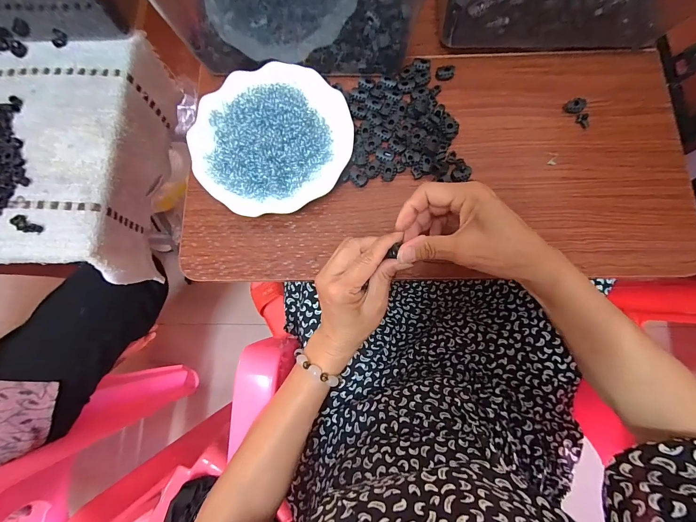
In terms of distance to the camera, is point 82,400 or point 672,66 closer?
point 672,66

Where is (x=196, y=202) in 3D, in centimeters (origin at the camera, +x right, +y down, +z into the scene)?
(-18.1, -6.9, 35.8)

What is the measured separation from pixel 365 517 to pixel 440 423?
0.154 metres

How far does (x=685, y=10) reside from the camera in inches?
14.90

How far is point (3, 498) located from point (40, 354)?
6.63 inches

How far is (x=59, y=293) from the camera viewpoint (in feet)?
1.536

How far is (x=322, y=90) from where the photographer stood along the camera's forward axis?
1.172 ft

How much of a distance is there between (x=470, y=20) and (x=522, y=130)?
13.7cm

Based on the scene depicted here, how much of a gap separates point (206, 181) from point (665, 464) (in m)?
0.482

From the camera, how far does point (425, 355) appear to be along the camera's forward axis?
1.487 feet

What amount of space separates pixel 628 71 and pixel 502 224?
1.022ft

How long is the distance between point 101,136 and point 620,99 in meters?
0.658

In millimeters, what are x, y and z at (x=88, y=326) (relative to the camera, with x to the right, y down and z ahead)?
(-398, 100, 460)

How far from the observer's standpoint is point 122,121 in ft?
1.380

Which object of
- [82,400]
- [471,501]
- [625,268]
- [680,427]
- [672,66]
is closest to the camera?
[471,501]

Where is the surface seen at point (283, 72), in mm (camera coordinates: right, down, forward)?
(-78, -229, 364)

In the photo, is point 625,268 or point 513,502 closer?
point 513,502

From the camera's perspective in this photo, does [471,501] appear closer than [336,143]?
Yes

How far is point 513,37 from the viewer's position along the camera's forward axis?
0.352 metres

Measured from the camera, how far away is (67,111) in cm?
41.0

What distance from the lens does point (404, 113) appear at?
362mm

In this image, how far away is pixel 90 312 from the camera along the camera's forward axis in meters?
0.463

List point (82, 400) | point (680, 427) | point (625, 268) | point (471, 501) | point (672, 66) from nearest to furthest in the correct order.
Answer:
point (471, 501) < point (680, 427) < point (625, 268) < point (672, 66) < point (82, 400)
